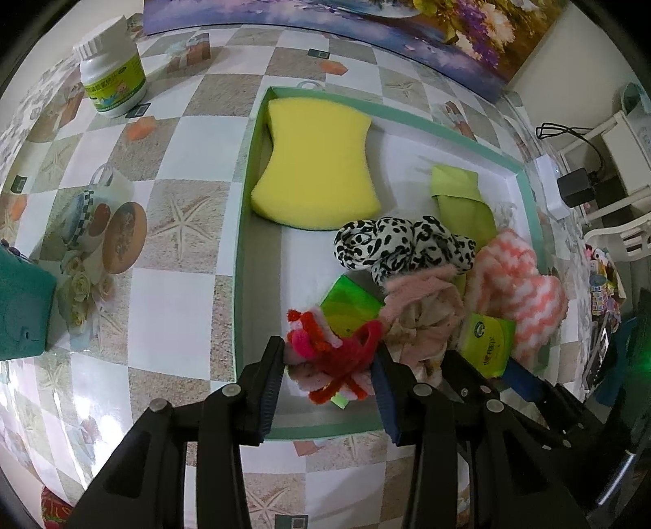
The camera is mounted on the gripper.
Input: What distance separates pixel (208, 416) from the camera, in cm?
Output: 6.1 cm.
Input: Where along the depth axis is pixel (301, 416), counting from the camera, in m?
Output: 0.139 m.
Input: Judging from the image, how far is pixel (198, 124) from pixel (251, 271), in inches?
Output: 5.3 in.
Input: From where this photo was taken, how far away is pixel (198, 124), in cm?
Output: 15.4 cm.
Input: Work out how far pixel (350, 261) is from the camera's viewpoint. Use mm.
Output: 132 mm.
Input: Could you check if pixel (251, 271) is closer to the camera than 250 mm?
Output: Yes.
